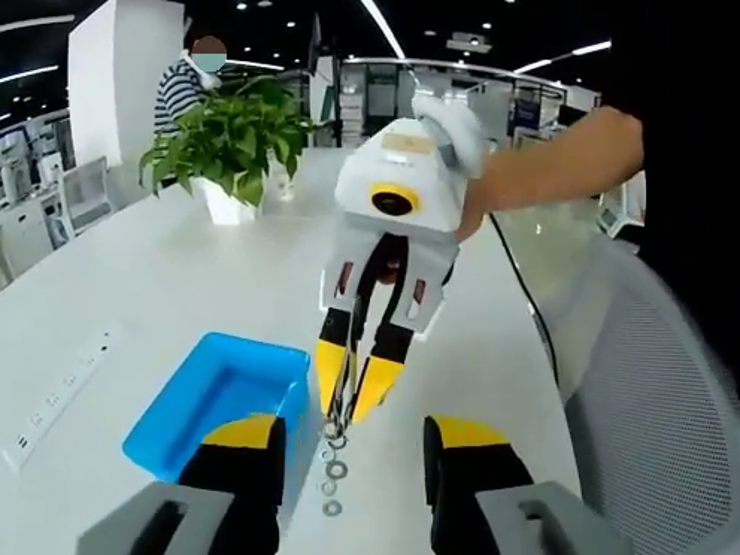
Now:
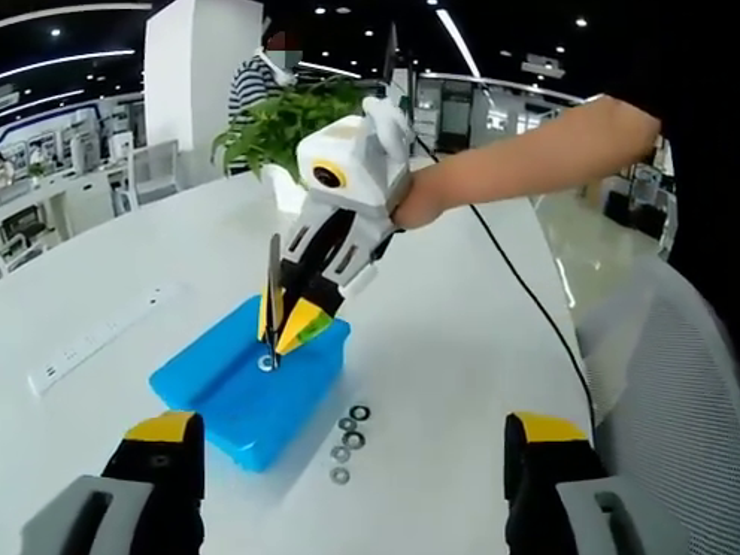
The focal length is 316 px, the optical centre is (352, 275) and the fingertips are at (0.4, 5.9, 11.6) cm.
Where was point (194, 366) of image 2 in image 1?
[163, 422]
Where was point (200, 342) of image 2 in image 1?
[164, 393]
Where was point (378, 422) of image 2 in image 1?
[358, 449]
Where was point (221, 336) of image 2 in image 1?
[181, 386]
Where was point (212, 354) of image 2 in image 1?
[176, 406]
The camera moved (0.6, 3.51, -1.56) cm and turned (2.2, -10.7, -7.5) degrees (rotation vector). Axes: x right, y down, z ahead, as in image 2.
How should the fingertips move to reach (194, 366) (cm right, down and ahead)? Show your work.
Same point in image 1: (163, 422)
Lens distortion: too large to triangulate
Depth ≈ 26.7 cm
Right of the camera ≈ -15.1 cm
Down from the camera ≈ 8.7 cm
Offset = (right, down, depth) - fingertips = (-15.1, 8.7, 26.7) - (0.4, 5.9, 11.6) = (-15.5, 2.8, 15.1) cm
Between the fingers? no
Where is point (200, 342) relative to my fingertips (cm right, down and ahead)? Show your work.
Same point in image 1: (164, 393)
Lens distortion: too large to triangulate
Depth ≈ 27.3 cm
Right of the camera ≈ -14.6 cm
Down from the camera ≈ 6.4 cm
Offset = (right, down, depth) - fingertips = (-14.6, 6.4, 27.3) - (0.4, 5.9, 11.6) = (-15.0, 0.5, 15.7) cm
Between the fingers? no
